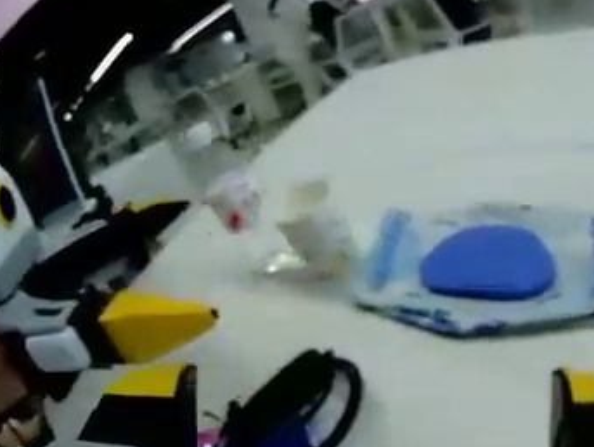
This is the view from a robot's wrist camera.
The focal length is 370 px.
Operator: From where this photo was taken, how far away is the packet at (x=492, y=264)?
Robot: The packet at (x=492, y=264) sits about 0.250 m away.
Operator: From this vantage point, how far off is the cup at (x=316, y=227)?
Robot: Around 0.317 m.
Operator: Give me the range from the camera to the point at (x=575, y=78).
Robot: It's about 0.429 m away.
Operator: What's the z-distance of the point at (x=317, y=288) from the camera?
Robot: It's 0.356 m away.
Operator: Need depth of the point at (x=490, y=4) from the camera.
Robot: I'd estimate 1.828 m.
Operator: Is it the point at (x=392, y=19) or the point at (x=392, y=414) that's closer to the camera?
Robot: The point at (x=392, y=414), by the look of it.
